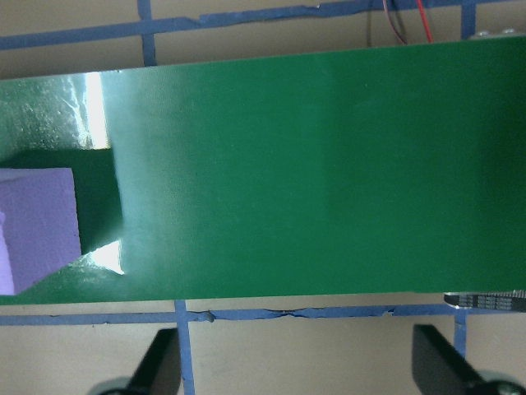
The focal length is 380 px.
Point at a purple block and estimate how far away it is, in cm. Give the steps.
Pixel: (39, 225)
Edge pixels: (40, 169), (40, 280)
Size in the image = 280 - 169 = 111 px
Actual size ≈ 6.6 cm
Depth = focal length * actual size / size in the image = 380 * 6.6 / 111 = 22.6 cm
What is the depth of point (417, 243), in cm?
23.7
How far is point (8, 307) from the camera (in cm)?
35.0
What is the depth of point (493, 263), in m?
0.236
